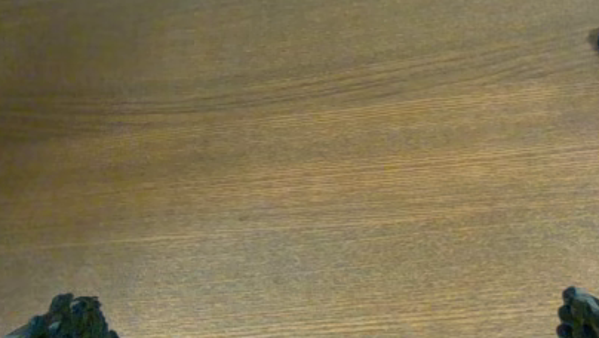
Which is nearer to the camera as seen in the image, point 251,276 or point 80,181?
point 251,276

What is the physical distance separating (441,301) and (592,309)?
239mm

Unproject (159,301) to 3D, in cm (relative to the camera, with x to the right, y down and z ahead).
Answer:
(-10.2, 9.7, 36.4)

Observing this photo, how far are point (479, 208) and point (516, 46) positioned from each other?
13.6 centimetres

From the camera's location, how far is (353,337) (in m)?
0.318

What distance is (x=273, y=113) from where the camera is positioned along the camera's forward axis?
39.7cm

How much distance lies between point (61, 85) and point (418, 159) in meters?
0.343

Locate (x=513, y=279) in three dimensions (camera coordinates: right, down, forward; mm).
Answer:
(139, 72, 303)

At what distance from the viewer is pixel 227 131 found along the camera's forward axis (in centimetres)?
40.3

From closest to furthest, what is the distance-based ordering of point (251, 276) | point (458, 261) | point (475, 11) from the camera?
point (458, 261) < point (251, 276) < point (475, 11)

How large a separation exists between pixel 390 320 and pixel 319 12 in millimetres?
266

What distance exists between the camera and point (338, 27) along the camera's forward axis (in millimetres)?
412

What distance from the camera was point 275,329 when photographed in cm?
33.4

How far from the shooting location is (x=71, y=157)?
0.435 metres

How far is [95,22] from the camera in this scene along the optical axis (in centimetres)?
49.0

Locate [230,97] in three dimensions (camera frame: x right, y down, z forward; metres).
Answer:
(-0.058, -0.061, 0.415)

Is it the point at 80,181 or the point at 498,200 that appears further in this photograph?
the point at 80,181

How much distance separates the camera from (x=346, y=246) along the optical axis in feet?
1.120

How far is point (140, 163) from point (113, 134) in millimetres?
43

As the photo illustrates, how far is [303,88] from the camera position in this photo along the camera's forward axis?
399mm

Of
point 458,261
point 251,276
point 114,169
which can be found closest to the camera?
point 458,261

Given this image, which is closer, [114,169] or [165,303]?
[165,303]

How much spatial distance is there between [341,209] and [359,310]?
0.072 m
